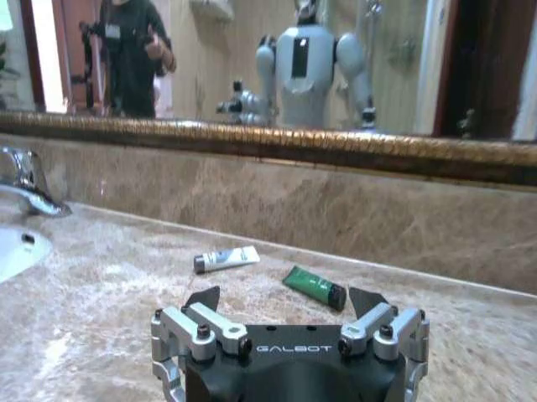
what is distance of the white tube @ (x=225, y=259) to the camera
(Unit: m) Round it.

about 0.45 metres

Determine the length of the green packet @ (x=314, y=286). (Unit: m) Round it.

about 0.09 metres

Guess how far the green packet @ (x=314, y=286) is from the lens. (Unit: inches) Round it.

about 15 inches

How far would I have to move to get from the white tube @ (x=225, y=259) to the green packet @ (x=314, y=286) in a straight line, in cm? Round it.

about 15 centimetres

